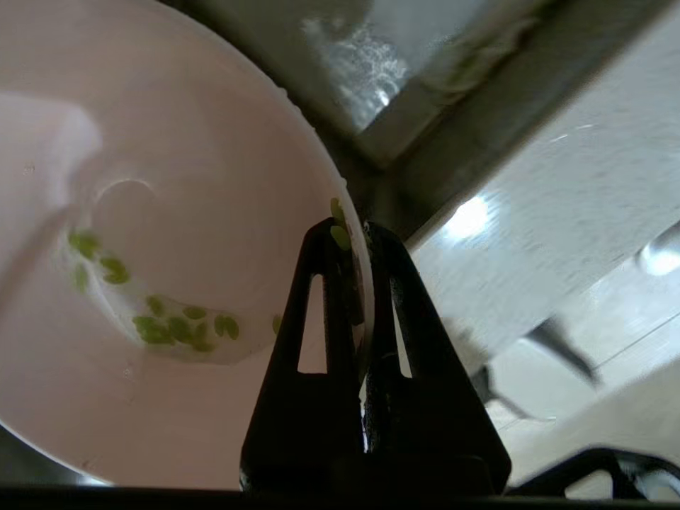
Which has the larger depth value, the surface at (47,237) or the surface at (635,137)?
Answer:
surface at (635,137)
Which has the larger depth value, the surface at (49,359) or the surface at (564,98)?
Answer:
surface at (564,98)
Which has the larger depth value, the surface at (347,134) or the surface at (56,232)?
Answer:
surface at (347,134)
